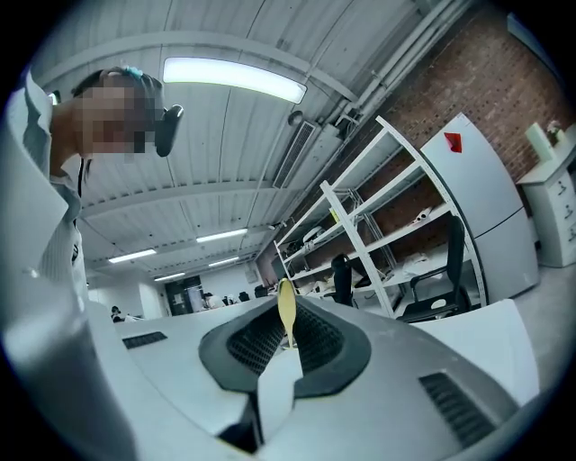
How much distance separates the camera from pixel (x=234, y=192)? A rough figure will do.
Answer:
around 2.2 metres
Pixel (x=308, y=170) is how far from the camera? A rough figure will do.
Answer:
around 2.2 metres
Range to pixel (x=257, y=265)? A rough figure will do.
Answer:
around 6.6 metres
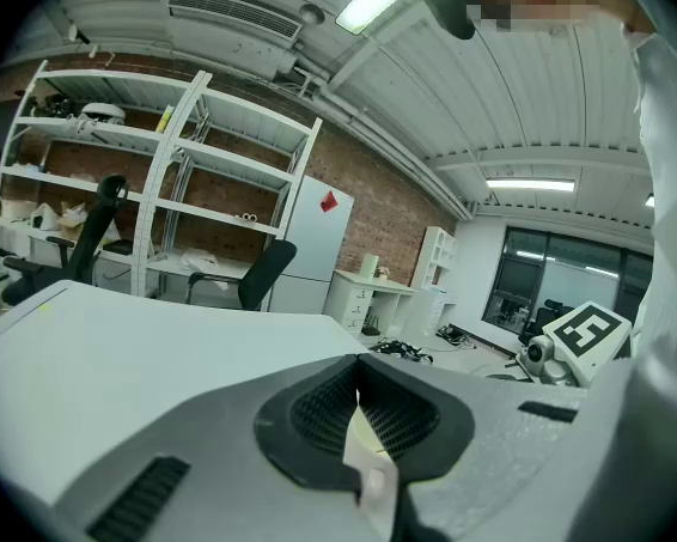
How much distance separates the camera from pixel (x=315, y=196)? A rough figure will do.
Answer:
around 1.4 metres
Pixel (x=303, y=355) is how far from the camera? A rough figure will do.
Answer:
around 0.4 metres
Range to pixel (x=492, y=192)? A rough figure will do.
Answer:
around 2.6 metres
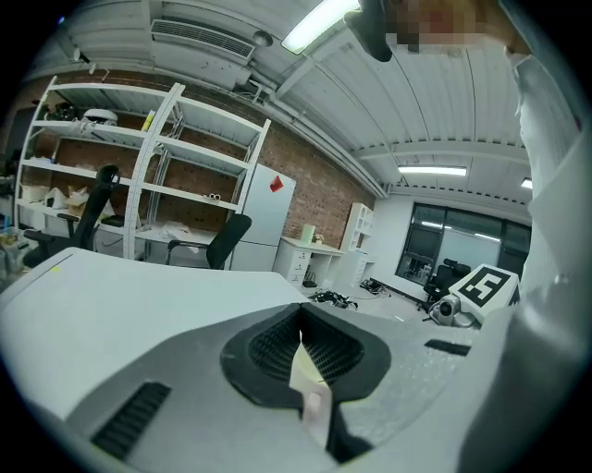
How much distance separates the camera from pixel (x=361, y=196)? A rough figure will do.
Answer:
around 3.5 metres
Pixel (x=200, y=127) is how far from the camera? A rough figure will do.
Answer:
around 1.2 metres
Range to pixel (x=182, y=133)? A rough figure will do.
Answer:
around 1.2 metres
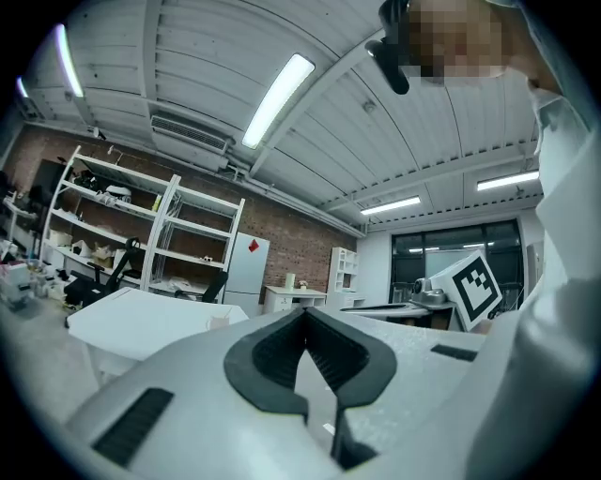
How much distance separates the camera from pixel (x=403, y=167)? A rough figure will do.
Answer:
around 1.9 metres
Pixel (x=284, y=178) is how far from the camera? A rough figure will do.
Answer:
around 2.8 metres
Range to pixel (x=404, y=300)? A rough figure will do.
Answer:
around 3.3 metres
